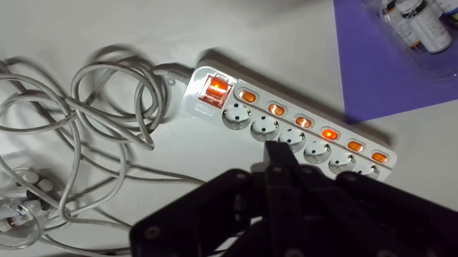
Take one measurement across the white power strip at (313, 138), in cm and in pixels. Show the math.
Actual size ≈ 31.1 cm
Edges: (189, 82), (390, 173)
Apparent size = √((390 - 189)² + (173 - 82)²) = 221 px
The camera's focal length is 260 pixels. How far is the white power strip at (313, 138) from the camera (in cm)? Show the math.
Distance from the camera = focal length × actual size / apparent size = 260 × 31.1 / 221 = 36.6 cm
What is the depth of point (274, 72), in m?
0.359
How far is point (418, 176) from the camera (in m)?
0.434
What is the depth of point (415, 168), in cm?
42.6
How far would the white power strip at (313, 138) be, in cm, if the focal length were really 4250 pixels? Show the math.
Distance from the camera = focal length × actual size / apparent size = 4250 × 31.1 / 221 = 598.1 cm
